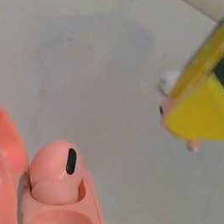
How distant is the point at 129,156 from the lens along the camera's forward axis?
306mm

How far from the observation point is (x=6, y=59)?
1.131 ft

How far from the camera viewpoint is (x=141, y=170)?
29.9 centimetres

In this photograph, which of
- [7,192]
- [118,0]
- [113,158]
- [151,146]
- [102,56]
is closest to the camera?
[7,192]

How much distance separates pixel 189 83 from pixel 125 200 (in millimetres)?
113

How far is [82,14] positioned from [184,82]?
13.72 inches

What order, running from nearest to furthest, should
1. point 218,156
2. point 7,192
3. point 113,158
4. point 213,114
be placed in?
1. point 7,192
2. point 213,114
3. point 113,158
4. point 218,156

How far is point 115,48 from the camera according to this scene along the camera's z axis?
0.467m

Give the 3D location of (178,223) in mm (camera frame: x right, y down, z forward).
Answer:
(51, 87, 267)

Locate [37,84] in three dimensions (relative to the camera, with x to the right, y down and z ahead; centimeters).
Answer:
(-7.4, -2.7, 33.3)

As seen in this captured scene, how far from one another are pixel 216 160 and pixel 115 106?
114 mm

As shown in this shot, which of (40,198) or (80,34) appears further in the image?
(80,34)

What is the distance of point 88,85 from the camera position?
1.208 feet

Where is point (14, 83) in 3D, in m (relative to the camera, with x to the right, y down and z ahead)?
(-0.094, -0.028, 0.319)

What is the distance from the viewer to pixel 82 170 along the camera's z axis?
96mm

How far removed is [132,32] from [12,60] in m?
0.234

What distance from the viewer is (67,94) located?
1.116 ft

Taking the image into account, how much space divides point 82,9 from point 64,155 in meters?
0.469

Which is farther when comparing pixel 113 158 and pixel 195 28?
pixel 195 28

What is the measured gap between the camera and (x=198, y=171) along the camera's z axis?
0.330 meters

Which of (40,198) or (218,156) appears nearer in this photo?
(40,198)

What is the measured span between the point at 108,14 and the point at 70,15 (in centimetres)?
8.1

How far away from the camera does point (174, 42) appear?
56.4cm
